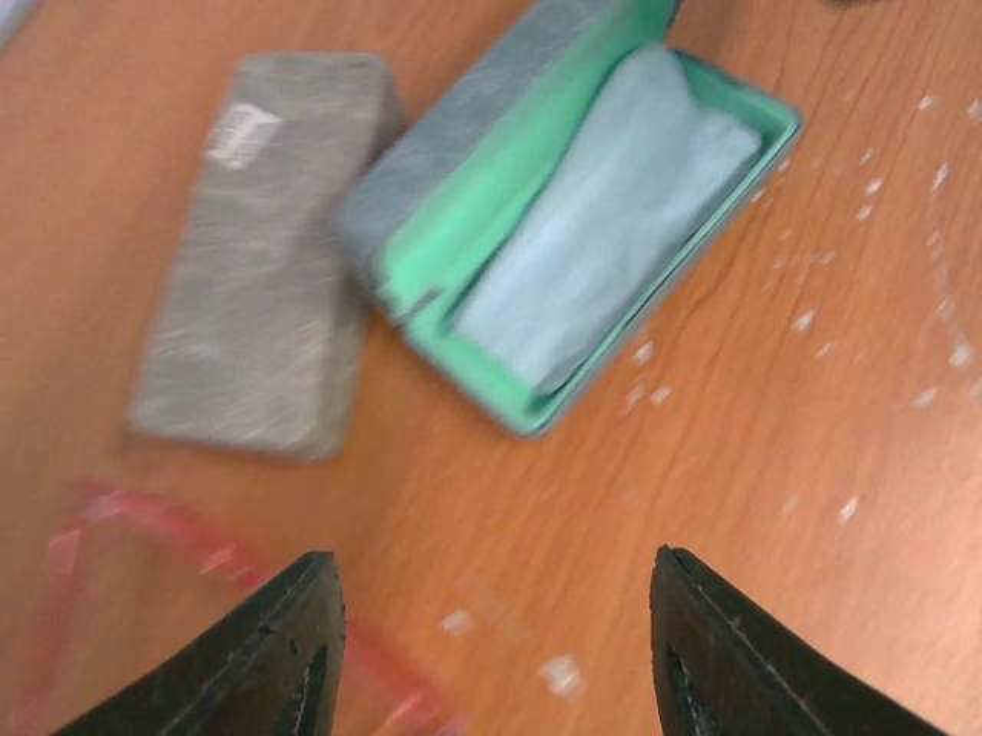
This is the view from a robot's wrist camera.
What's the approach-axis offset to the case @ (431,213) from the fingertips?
Approx. 0.100 m.
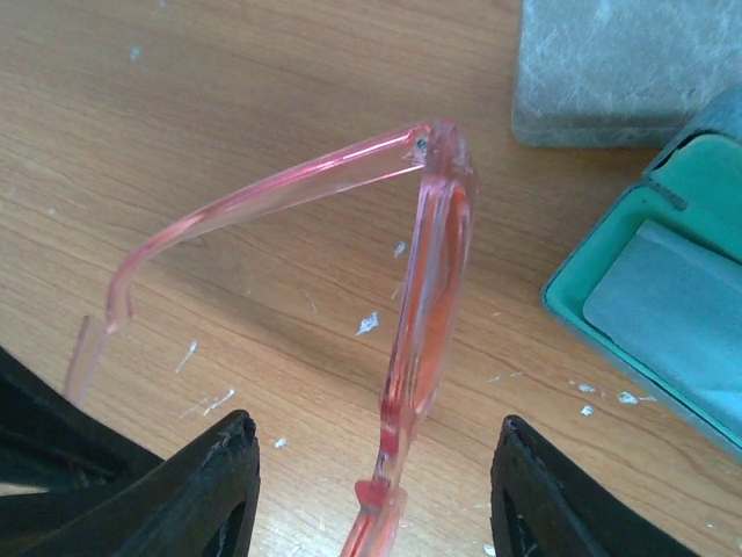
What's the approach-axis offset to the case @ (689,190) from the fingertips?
Approx. 0.091 m.
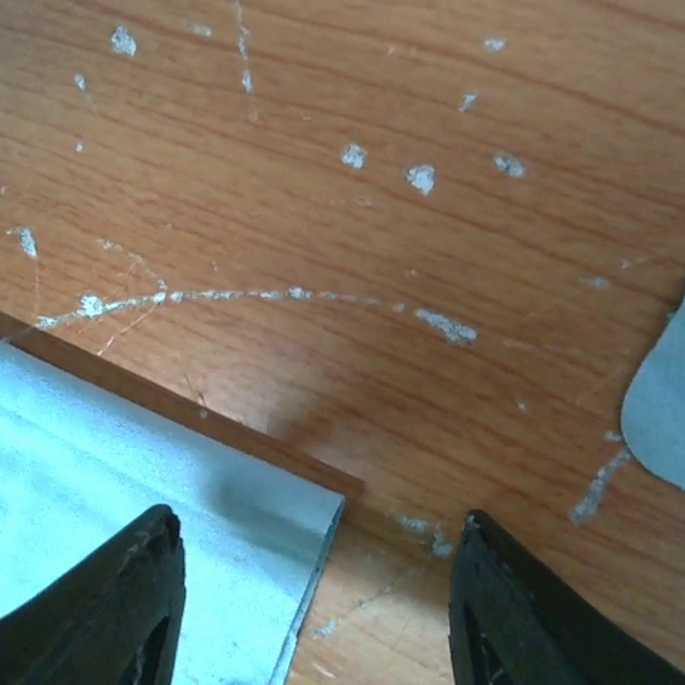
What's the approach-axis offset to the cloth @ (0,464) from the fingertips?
Approx. 0.031 m.
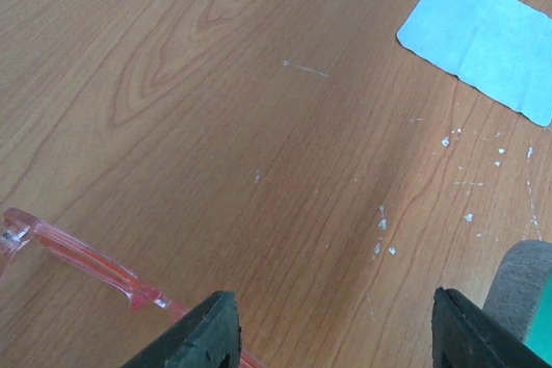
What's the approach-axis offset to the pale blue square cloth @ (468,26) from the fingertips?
Approx. 0.298 m.
